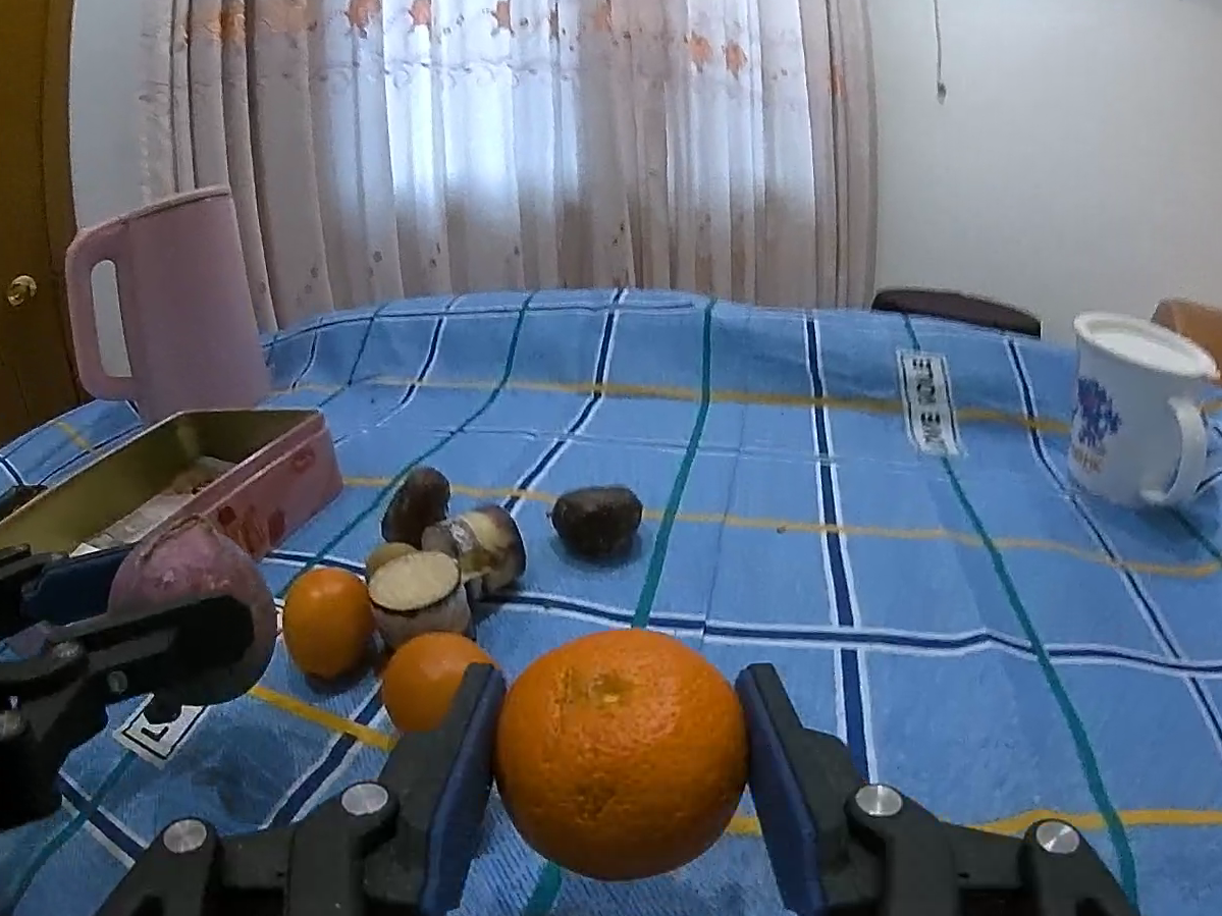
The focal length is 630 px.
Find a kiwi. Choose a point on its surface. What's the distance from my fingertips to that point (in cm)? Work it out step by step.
Where the fingertips would meet: pixel (620, 689), depth ~ 12.9 cm
Kiwi: pixel (594, 521), depth ~ 25.9 cm
Forward = object depth - fingertip depth = 25.9 - 12.9 = 13.0 cm
Right of the fingertips ~ -1.0 cm
Down from the fingertips ~ -3.5 cm
Straight-line distance = sqrt(forward**2 + right**2 + down**2) = sqrt(13.0**2 + (-1.0)**2 + (-3.5)**2) = 13.5 cm
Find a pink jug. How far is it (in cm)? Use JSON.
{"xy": [175, 250], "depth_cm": 40.6}
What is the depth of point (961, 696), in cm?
17.5
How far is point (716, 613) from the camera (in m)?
0.228
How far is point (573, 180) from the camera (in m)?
1.373
